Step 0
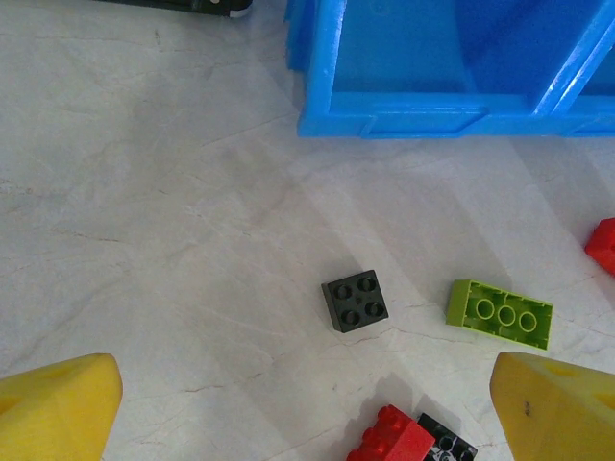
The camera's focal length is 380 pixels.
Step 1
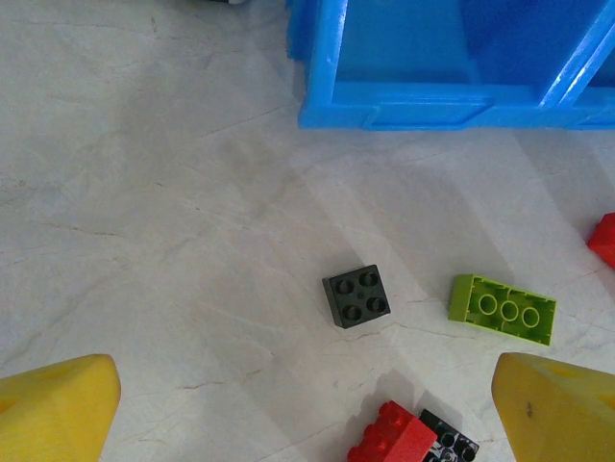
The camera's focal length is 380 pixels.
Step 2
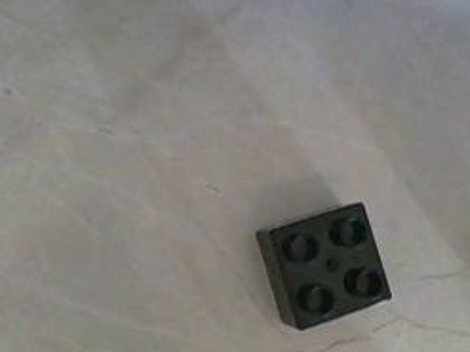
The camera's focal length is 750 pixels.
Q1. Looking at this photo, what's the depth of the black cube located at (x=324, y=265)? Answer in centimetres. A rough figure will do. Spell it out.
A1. Twenty-three centimetres

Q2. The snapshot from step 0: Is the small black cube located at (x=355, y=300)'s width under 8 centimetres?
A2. Yep

